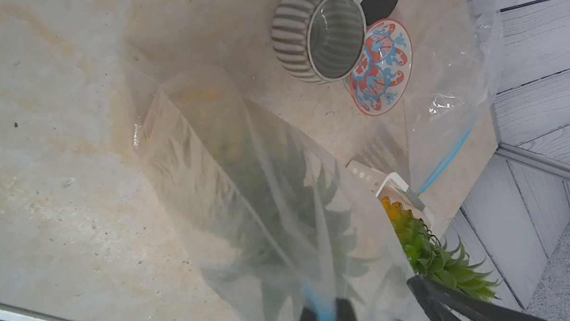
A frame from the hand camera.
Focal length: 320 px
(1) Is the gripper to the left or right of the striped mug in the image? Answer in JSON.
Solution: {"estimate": "left"}
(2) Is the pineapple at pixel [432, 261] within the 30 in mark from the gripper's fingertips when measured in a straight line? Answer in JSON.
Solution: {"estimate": true}
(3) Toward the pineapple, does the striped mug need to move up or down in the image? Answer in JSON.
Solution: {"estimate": "down"}
